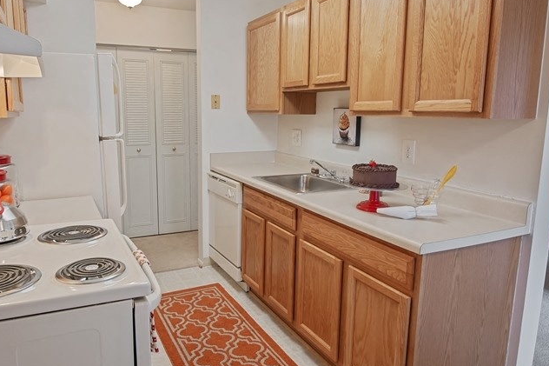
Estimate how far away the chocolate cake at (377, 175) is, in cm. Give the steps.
Opposite edges: (352, 173), (396, 176)
Actual size ≈ 22.8 cm
Apparent size = √((396 − 352)² + (176 − 173)²) = 44 px
Focal length ≈ 410 px
Distance = focal length × actual size / apparent size = 410 × 22.8 / 44 = 212.5 cm
